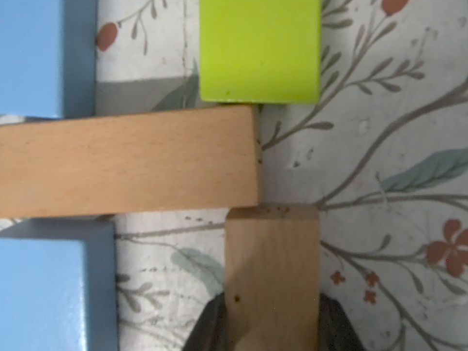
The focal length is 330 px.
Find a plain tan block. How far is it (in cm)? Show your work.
Pixel: (173, 160)
Endpoints: (118, 116), (126, 212)
Size in pixels = √((126 − 118)² + (212 − 116)²) = 96 px
Physical size ≈ 2.4 cm
Distance from the camera = focal length × physical size / size in pixels = 330 × 2.4 / 96 = 8.2 cm
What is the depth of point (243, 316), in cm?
8.4
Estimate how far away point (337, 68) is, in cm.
9.3
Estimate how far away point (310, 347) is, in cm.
8.3
